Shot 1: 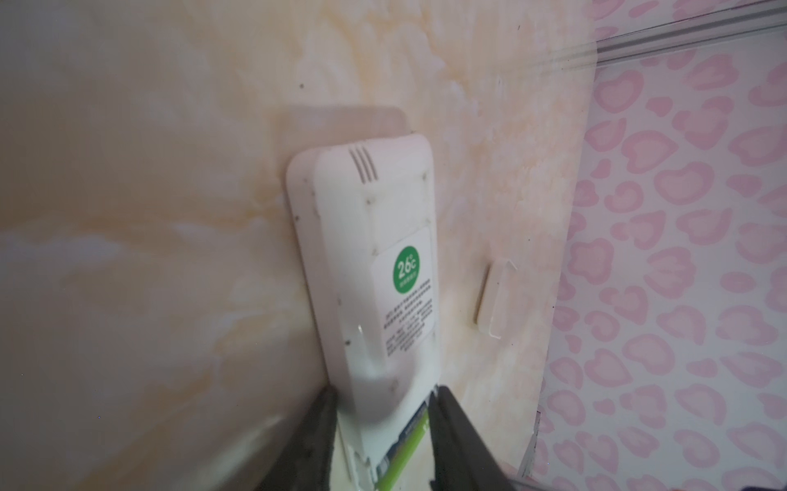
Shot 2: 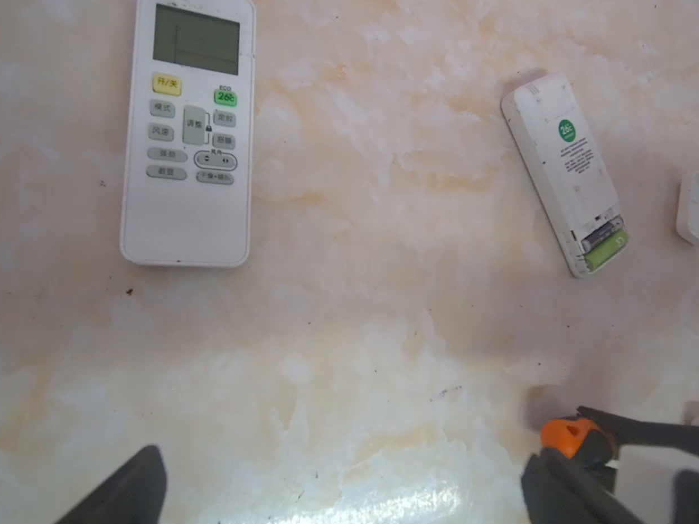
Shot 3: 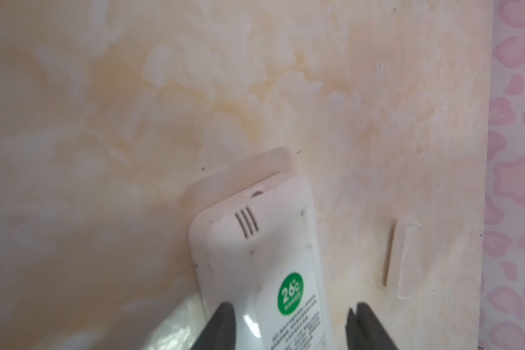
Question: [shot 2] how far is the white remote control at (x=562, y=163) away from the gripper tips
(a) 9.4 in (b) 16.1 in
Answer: (a) 9.4 in

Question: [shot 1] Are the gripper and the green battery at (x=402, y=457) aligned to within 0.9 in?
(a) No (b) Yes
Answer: (a) No

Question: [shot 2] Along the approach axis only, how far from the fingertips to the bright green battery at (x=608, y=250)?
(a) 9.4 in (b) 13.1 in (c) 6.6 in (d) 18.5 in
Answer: (c) 6.6 in

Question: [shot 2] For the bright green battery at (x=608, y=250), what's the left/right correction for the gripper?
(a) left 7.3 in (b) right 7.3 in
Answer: (b) right 7.3 in

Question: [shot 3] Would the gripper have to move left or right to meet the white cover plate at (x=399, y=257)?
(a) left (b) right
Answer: (b) right

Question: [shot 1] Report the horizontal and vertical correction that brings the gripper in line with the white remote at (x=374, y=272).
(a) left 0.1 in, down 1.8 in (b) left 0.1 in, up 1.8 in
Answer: (b) left 0.1 in, up 1.8 in

